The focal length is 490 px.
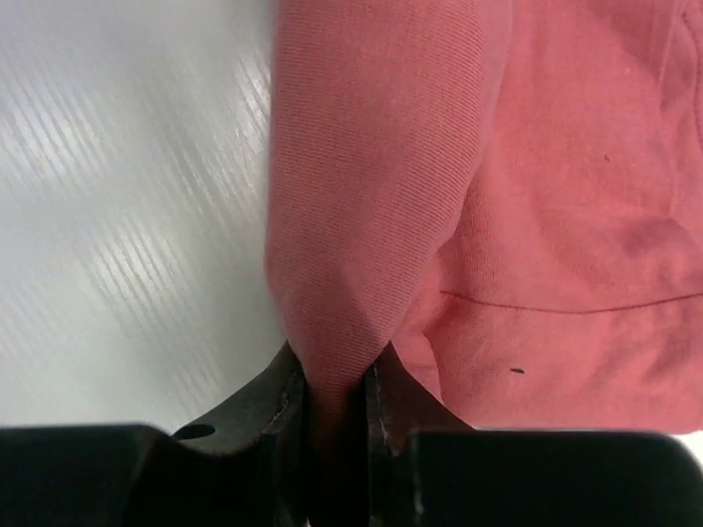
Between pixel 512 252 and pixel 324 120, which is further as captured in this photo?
pixel 512 252

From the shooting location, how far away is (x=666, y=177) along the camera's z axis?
0.160 metres

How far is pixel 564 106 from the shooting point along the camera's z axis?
0.150 metres

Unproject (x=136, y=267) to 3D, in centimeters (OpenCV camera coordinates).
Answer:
(-6.8, 0.1, 15.6)

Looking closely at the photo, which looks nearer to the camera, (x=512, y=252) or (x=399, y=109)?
(x=399, y=109)

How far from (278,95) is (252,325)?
75 mm

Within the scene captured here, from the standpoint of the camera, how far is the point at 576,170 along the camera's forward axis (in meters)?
0.153

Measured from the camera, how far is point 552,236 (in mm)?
155

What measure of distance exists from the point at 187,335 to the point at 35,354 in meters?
0.047

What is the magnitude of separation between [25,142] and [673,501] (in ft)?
0.573

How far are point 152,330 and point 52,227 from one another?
43 mm

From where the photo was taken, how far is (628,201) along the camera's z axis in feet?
0.521

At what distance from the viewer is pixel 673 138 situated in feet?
0.529

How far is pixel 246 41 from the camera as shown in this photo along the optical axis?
154mm

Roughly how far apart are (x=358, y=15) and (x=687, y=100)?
11.8 cm

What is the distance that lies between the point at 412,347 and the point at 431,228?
41 millimetres

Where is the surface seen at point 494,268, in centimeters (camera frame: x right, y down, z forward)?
(4.4, 0.2, 14.9)

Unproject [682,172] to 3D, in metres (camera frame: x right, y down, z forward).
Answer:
(0.112, -0.031, 0.163)

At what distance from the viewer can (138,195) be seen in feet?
0.505

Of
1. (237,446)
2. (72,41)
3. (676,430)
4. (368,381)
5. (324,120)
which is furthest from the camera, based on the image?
(676,430)

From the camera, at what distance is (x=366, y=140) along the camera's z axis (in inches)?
4.78

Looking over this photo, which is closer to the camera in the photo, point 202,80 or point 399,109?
point 399,109

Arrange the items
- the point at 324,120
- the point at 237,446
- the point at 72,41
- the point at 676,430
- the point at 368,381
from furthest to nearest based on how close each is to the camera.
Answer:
1. the point at 676,430
2. the point at 72,41
3. the point at 324,120
4. the point at 368,381
5. the point at 237,446
